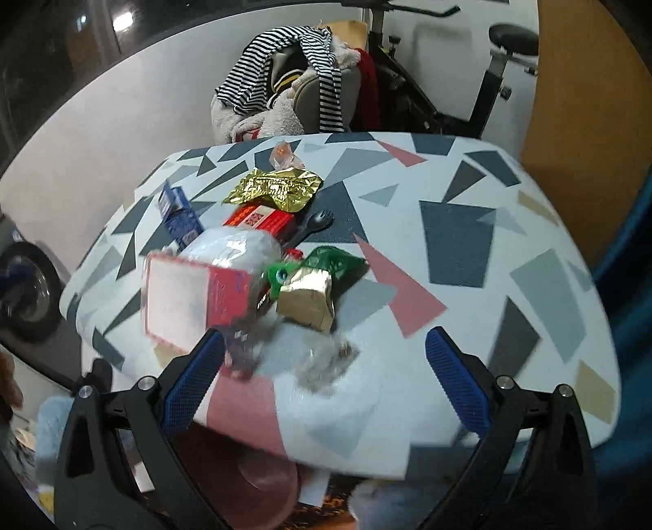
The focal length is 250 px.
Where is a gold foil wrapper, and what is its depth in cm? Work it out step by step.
Pixel: (304, 299)
Opposite edges: (302, 324), (315, 269)
Span in the image = √((315 − 302)² + (324 − 269)²) = 57 px
Real span ≈ 5.2 cm
Distance = focal length × real span / span in the image = 250 × 5.2 / 57 = 22.8 cm
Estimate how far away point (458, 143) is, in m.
0.438
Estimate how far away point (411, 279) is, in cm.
24.7
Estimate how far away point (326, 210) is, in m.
0.330
